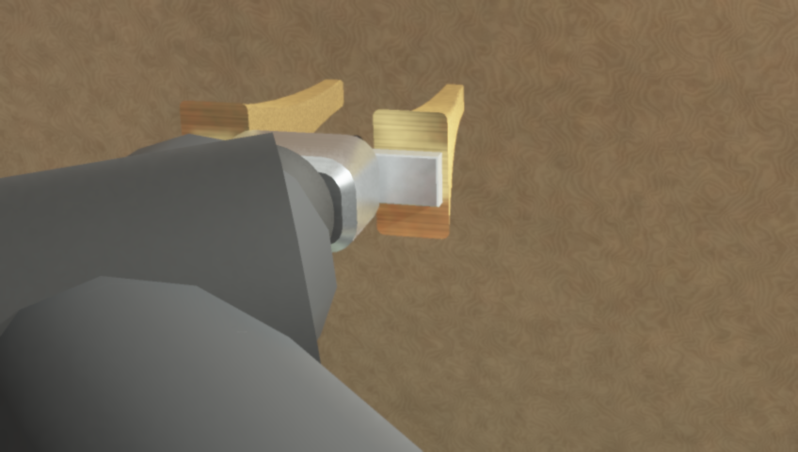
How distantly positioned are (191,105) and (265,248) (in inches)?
7.38

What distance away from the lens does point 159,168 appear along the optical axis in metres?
0.27

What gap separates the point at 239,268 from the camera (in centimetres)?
24.6

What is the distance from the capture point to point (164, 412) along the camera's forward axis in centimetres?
19.6

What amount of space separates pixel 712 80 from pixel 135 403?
0.39 metres

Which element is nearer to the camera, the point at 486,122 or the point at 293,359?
the point at 293,359

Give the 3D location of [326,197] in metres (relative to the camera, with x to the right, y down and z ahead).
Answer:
(-0.021, -0.008, 0.374)

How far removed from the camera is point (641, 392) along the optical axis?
72.1 centimetres

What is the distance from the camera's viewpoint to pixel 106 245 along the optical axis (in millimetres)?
248

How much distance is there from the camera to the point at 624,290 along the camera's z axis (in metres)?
0.67

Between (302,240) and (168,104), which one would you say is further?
(168,104)

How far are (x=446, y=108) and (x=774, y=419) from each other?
12.99 inches

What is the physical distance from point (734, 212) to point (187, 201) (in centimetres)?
39.0

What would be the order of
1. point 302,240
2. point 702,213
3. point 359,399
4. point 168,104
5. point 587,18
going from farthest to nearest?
point 168,104 → point 702,213 → point 587,18 → point 302,240 → point 359,399

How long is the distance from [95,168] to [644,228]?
39.9cm

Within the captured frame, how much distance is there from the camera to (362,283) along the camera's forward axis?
76.4 cm

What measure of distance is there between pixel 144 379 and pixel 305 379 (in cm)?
2.6

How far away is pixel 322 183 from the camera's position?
374 millimetres

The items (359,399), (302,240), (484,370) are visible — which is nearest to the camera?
(359,399)

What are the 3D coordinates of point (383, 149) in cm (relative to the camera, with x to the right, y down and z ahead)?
(-0.5, -2.5, 41.0)

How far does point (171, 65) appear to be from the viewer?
694 mm

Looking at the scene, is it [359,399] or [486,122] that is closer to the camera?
[359,399]

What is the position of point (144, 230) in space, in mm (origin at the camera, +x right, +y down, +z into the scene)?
(-50, 1, 251)
